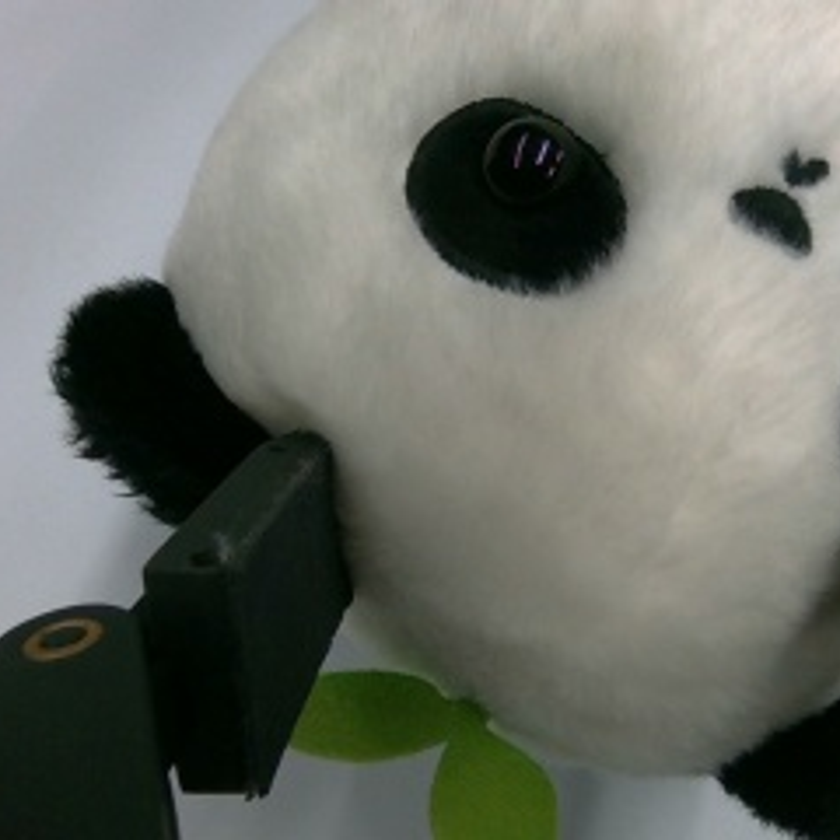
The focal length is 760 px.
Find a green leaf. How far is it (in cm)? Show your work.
Location: (379, 715)
Opposite edges: (376, 673), (376, 761)
Apparent size = 761 - 673 = 88 px
Actual size: about 1.8 cm
Distance = focal length * actual size / apparent size = 760 * 1.8 / 88 = 15.5 cm
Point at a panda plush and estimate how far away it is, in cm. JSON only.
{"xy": [603, 246], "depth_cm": 8.9}
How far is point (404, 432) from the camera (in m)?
0.09
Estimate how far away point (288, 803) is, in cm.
16.1
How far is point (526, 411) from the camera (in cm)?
8.3
